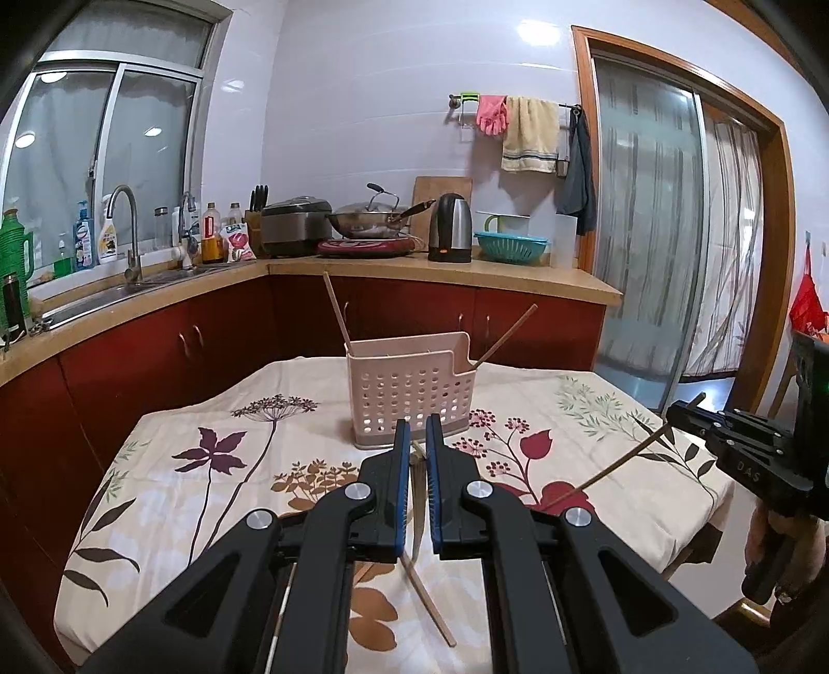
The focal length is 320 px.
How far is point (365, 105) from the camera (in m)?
1.222
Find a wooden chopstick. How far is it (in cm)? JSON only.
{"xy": [424, 593], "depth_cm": 23.7}
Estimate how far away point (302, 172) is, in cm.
142.8
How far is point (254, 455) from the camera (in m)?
0.404
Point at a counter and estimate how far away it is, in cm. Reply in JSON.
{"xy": [441, 270], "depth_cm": 85.9}
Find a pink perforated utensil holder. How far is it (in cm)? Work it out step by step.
Pixel: (412, 397)
Edges: (349, 395), (473, 384)
Size in the image = √((473 - 349)² + (395 - 384)²) = 124 px
Physical size ≈ 18.2 cm
Distance = focal length × physical size / size in the image = 320 × 18.2 / 124 = 47.0 cm
